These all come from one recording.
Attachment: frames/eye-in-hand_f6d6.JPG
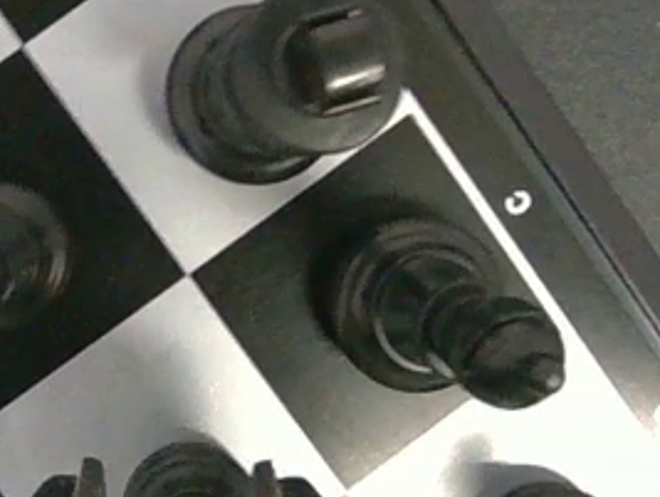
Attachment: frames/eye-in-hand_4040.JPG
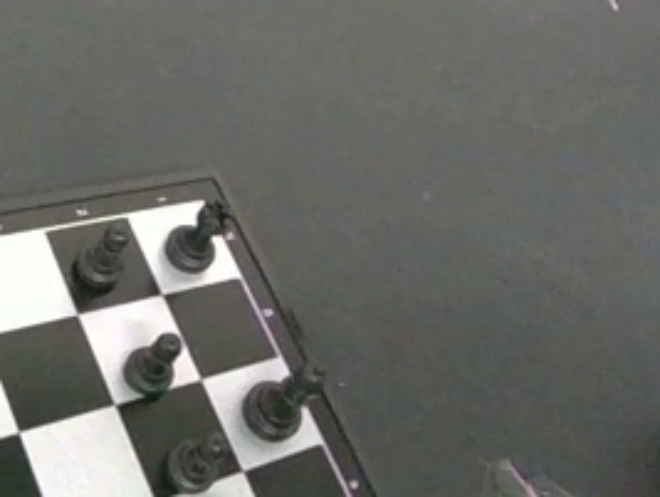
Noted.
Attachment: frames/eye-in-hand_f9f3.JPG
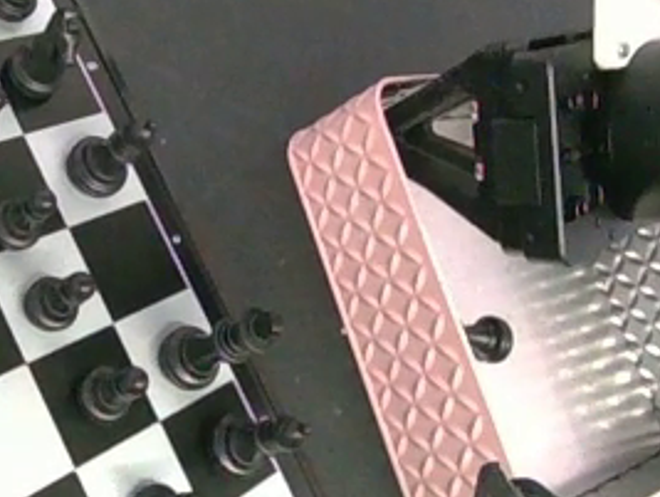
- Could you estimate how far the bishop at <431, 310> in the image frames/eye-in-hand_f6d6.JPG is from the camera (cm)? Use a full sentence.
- The bishop at <431, 310> in the image frames/eye-in-hand_f6d6.JPG appears at a camera distance of 9.7 cm.
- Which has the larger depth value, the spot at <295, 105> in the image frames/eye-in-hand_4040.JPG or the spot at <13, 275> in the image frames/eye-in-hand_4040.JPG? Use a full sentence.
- From the camera's viewpoint, the farther of the spot at <295, 105> in the image frames/eye-in-hand_4040.JPG and the spot at <13, 275> in the image frames/eye-in-hand_4040.JPG is the spot at <295, 105> in the image frames/eye-in-hand_4040.JPG.
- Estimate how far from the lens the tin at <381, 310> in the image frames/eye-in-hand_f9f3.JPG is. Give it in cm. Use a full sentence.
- The distance between the lens and the tin at <381, 310> in the image frames/eye-in-hand_f9f3.JPG is 35.7 cm.
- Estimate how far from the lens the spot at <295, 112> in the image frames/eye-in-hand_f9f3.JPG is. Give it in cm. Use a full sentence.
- The camera is separated from the spot at <295, 112> in the image frames/eye-in-hand_f9f3.JPG by 39.1 cm.
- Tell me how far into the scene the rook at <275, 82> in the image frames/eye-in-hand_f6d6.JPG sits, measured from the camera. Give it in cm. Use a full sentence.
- Measured from the camera, the rook at <275, 82> in the image frames/eye-in-hand_f6d6.JPG is 7.1 cm away.
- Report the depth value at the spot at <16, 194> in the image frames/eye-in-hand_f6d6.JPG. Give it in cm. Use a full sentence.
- The spot at <16, 194> in the image frames/eye-in-hand_f6d6.JPG sits 9.9 cm from the camera.
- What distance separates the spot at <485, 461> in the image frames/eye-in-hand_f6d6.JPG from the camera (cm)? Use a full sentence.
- By my estimate, the spot at <485, 461> in the image frames/eye-in-hand_f6d6.JPG is 11.9 cm from the camera.
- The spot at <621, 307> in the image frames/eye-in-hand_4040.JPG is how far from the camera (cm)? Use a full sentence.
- Seen from the camera, the spot at <621, 307> in the image frames/eye-in-hand_4040.JPG lies at a depth of 46.2 cm.
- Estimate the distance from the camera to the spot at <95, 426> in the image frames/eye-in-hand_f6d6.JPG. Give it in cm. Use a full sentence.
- The camera depth at the spot at <95, 426> in the image frames/eye-in-hand_f6d6.JPG is 10.8 cm.
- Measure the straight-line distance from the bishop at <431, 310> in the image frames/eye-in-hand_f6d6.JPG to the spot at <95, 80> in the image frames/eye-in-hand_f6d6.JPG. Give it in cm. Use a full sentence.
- The real-world distance between the bishop at <431, 310> in the image frames/eye-in-hand_f6d6.JPG and the spot at <95, 80> in the image frames/eye-in-hand_f6d6.JPG is approximately 4.4 cm.
